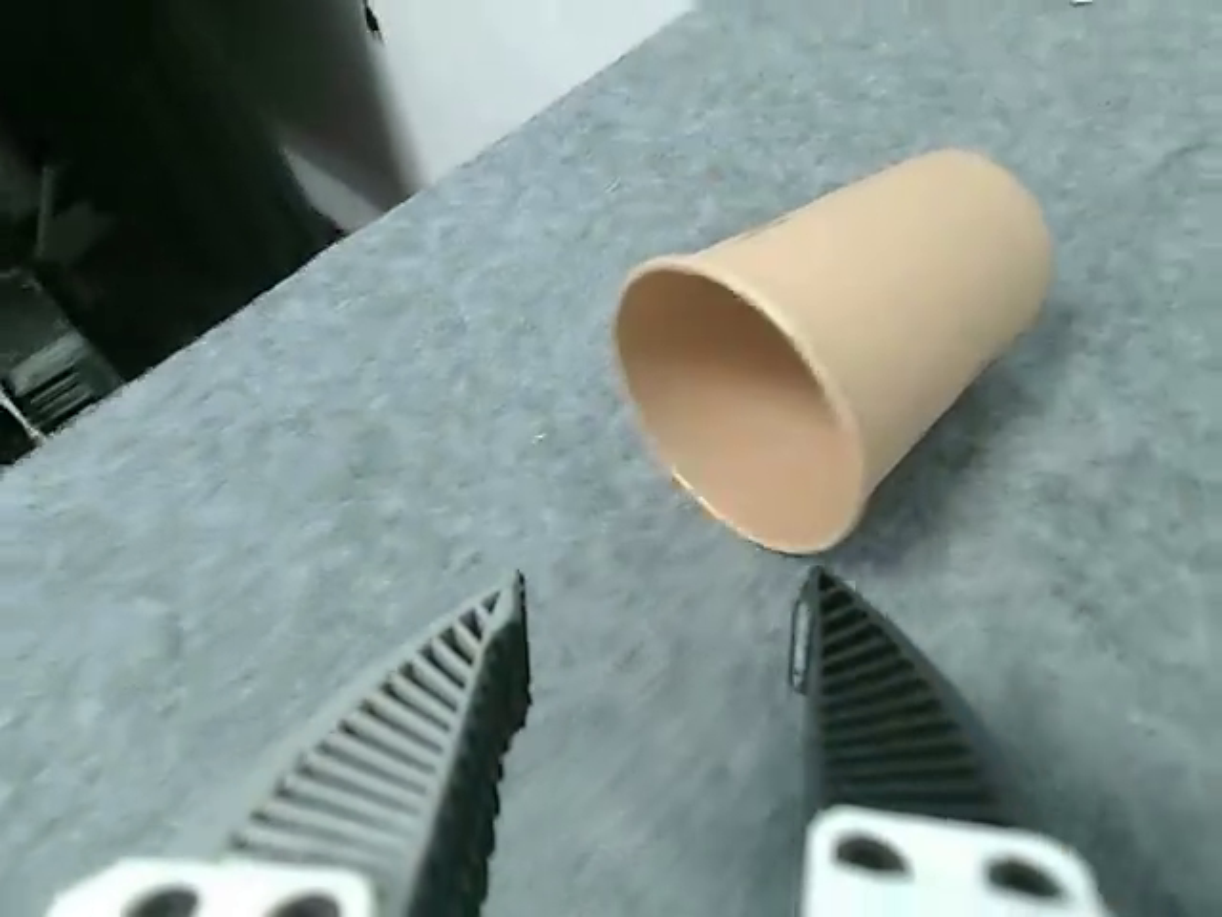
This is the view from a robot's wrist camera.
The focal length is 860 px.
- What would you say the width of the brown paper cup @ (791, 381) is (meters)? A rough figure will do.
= 0.05
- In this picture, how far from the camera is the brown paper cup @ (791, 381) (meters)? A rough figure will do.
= 0.20
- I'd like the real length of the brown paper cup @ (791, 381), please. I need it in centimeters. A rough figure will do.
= 9
